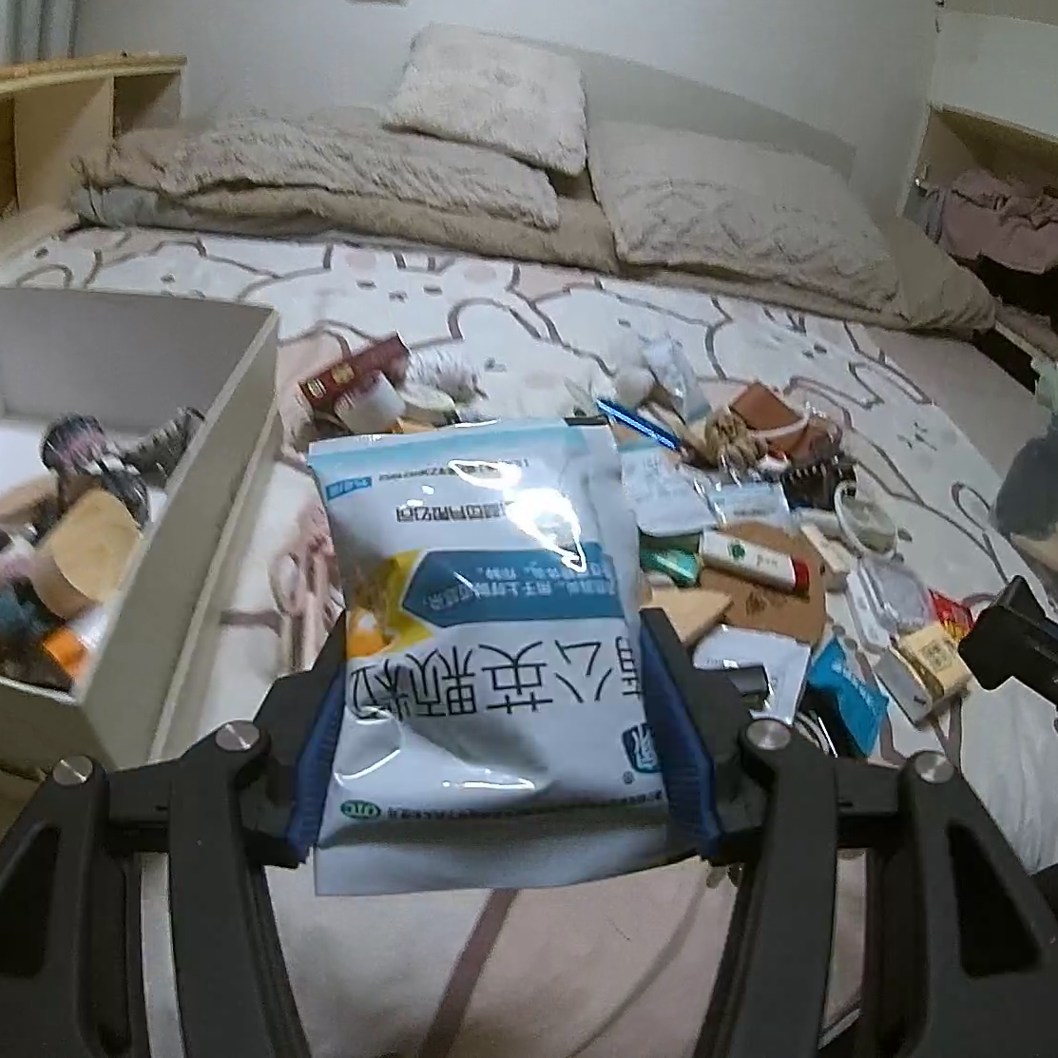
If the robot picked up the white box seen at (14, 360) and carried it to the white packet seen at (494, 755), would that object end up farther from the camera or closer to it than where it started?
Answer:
closer
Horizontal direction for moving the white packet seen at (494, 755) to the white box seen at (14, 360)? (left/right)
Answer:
left
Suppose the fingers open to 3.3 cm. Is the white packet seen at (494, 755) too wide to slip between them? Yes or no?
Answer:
yes
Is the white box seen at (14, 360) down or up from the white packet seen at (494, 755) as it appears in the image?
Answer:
up
